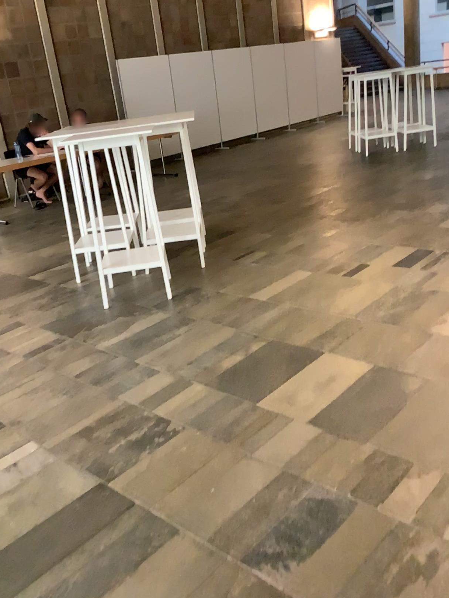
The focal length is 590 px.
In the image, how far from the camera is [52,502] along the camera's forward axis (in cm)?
228

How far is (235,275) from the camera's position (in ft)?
14.7

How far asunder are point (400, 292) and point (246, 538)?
7.42 ft

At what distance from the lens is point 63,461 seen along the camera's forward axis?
8.28ft

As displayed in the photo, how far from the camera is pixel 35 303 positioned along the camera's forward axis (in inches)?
176

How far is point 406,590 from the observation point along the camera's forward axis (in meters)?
1.73

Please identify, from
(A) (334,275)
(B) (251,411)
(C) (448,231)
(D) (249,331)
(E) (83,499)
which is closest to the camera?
(E) (83,499)

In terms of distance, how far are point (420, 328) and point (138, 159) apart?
2132 millimetres

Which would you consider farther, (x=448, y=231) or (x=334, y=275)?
(x=448, y=231)

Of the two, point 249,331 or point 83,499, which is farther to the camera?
point 249,331

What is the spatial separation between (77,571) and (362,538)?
0.93 metres

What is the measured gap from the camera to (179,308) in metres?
4.01

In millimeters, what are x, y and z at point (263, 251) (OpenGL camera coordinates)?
(322, 404, -4947)

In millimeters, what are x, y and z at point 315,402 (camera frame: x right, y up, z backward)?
(417, -476, -2725)

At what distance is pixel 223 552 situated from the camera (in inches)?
76.5

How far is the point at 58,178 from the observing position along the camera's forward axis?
14.9 ft

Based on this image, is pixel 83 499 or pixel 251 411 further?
pixel 251 411

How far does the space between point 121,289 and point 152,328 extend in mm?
832

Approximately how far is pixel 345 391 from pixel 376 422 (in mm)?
280

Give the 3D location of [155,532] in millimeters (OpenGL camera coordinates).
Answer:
(-241, -811, -2062)

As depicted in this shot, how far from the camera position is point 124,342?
3.62m

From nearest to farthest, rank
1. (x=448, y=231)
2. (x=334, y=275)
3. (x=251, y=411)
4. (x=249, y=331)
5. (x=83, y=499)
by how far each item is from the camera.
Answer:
(x=83, y=499)
(x=251, y=411)
(x=249, y=331)
(x=334, y=275)
(x=448, y=231)

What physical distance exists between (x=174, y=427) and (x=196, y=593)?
939 mm
